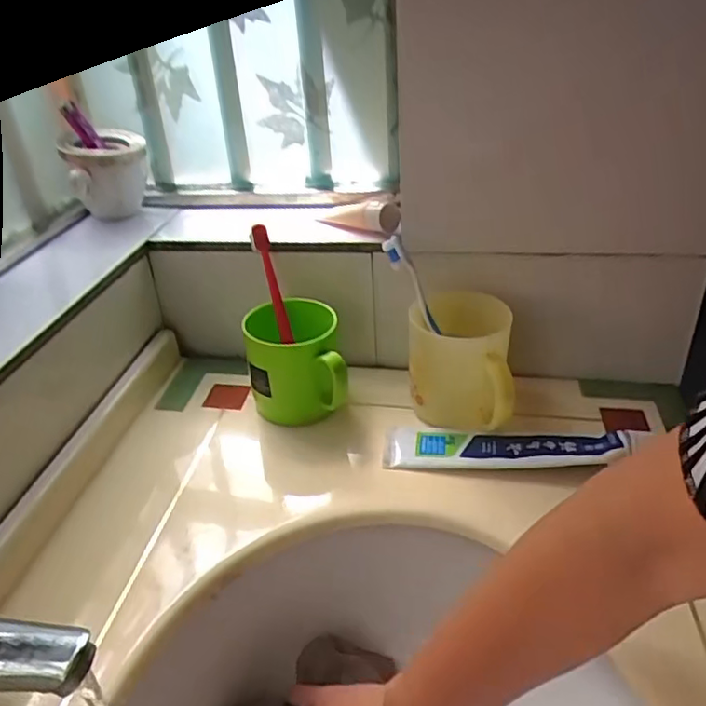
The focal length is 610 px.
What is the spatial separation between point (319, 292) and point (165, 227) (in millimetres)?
244

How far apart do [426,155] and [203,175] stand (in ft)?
0.870

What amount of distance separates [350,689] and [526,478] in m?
0.206

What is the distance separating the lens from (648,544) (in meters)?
0.279

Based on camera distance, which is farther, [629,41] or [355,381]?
[355,381]

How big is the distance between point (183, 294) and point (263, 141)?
0.186 metres

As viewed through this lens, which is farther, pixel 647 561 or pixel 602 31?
pixel 602 31

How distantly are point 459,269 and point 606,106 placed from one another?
181 millimetres

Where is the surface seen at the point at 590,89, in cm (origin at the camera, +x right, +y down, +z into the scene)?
(18.1, -20.1, 46.5)

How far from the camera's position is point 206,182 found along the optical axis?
0.684 m

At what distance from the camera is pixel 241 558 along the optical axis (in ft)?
1.441

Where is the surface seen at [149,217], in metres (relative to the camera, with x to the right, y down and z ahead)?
(-0.235, -0.156, 0.703)

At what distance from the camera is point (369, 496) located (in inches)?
19.03

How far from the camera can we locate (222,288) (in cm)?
62.2

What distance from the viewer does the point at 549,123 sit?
514 millimetres

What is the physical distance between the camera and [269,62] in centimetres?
59.7

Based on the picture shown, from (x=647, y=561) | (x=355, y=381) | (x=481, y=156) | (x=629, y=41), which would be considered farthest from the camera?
(x=355, y=381)

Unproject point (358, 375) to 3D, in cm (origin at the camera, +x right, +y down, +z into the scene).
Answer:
(0.5, 2.4, 63.2)

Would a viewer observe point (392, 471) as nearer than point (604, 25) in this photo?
No

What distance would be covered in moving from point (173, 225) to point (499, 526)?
49.2 centimetres

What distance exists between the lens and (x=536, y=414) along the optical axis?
56.8cm

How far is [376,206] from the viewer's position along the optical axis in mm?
574

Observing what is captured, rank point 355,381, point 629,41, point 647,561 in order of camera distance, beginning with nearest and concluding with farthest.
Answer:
1. point 647,561
2. point 629,41
3. point 355,381
